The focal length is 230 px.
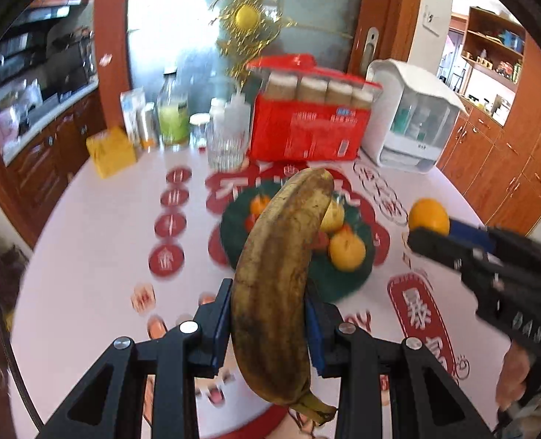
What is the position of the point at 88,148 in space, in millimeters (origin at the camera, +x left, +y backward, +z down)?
(454, -412, -186)

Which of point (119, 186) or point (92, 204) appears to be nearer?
point (92, 204)

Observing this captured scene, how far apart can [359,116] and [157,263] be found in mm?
497

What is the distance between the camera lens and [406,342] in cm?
6.4

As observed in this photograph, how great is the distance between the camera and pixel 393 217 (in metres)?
0.43

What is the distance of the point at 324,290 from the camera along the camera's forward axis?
0.28 meters

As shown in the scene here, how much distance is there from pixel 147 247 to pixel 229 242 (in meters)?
0.13

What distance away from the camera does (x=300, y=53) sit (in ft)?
1.60

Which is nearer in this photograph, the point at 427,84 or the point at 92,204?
the point at 92,204

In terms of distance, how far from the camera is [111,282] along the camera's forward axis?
0.26m

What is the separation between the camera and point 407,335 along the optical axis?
25.6 centimetres

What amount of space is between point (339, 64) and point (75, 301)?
80.6 centimetres

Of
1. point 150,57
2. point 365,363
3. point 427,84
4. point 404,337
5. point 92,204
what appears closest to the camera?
point 365,363

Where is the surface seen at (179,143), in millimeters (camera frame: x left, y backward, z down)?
(218, -497, -186)

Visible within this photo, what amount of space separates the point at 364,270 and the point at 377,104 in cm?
43.2

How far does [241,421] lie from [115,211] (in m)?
0.39

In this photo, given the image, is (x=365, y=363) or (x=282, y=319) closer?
(x=365, y=363)

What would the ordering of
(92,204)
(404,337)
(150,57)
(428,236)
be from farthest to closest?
1. (150,57)
2. (92,204)
3. (404,337)
4. (428,236)

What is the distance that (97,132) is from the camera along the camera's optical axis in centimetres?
139.3

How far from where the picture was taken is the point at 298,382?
0.279 ft

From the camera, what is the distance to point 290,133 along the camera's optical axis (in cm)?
44.1

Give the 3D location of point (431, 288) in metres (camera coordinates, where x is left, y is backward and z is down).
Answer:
(-0.287, -0.315, 0.119)

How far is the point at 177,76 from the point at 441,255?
63.3 centimetres
